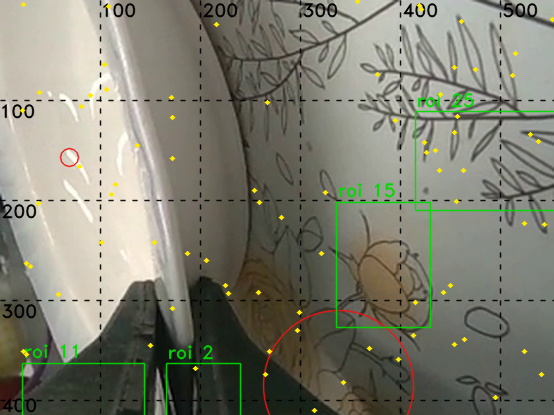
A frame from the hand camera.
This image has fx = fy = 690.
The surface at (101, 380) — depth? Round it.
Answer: About 9 centimetres.
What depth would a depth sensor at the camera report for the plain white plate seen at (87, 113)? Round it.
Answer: Maybe 23 centimetres.
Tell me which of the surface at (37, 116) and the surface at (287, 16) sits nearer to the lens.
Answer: It looks like the surface at (287, 16) is nearer.
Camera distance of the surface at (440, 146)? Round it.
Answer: Roughly 10 centimetres from the viewpoint.
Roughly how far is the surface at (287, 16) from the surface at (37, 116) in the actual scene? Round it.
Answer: Around 14 centimetres, point to point.
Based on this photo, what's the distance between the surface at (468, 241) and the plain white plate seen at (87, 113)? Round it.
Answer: roughly 16 centimetres
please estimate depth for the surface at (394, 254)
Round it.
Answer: 12 centimetres or so.
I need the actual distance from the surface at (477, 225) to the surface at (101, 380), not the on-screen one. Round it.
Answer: Somewhere around 5 centimetres.
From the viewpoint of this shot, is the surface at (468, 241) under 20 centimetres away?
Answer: Yep
